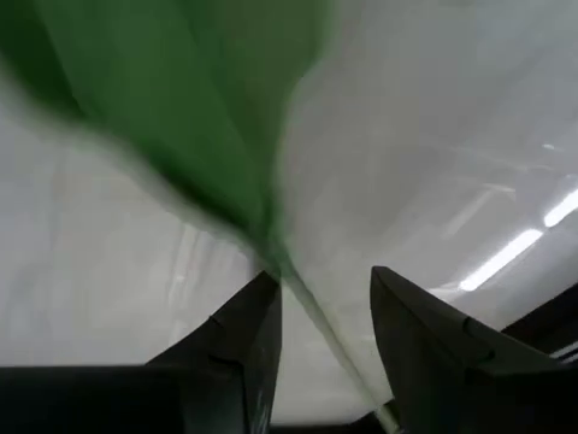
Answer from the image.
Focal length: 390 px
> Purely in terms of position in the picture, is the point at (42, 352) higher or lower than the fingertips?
Lower.
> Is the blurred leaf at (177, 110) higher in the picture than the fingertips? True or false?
True.
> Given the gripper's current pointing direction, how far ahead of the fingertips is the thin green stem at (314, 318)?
Approx. 4.0cm.
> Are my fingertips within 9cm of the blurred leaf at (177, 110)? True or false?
True
